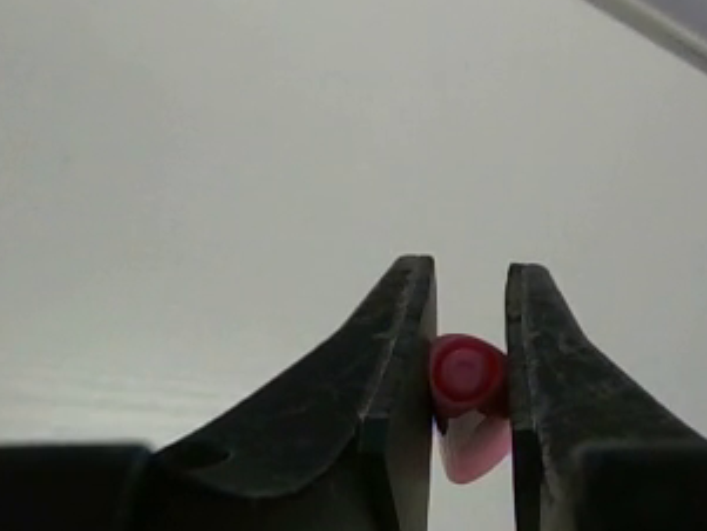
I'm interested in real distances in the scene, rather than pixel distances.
Euclidean distance the spot at [656, 158] to the spot at [391, 19] ... 234 millimetres.
direct distance the spot at [593, 377]–the spot at [384, 71] ... 405 millimetres.
camera-to-spot at [656, 158] distance ... 614 millimetres.
which farther the spot at [384, 71] vs the spot at [593, 377] ... The spot at [384, 71].
z offset the spot at [421, 34] from the spot at [290, 518] ... 449 millimetres.
camera-to-spot at [391, 19] distance ... 490 millimetres.
